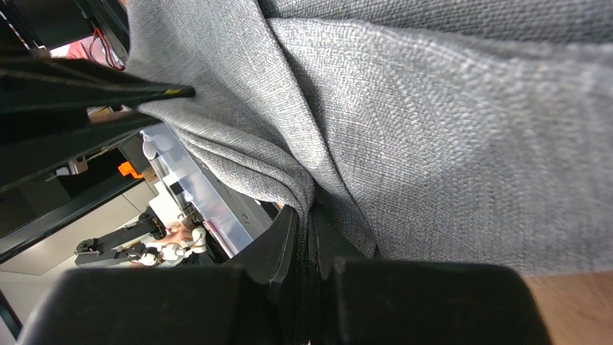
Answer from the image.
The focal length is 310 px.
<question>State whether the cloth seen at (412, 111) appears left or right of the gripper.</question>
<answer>Right.</answer>
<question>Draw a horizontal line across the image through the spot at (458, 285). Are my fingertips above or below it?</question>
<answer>Above.</answer>
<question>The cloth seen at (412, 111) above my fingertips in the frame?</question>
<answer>Yes.</answer>
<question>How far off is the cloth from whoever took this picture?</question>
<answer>8.6 cm.</answer>
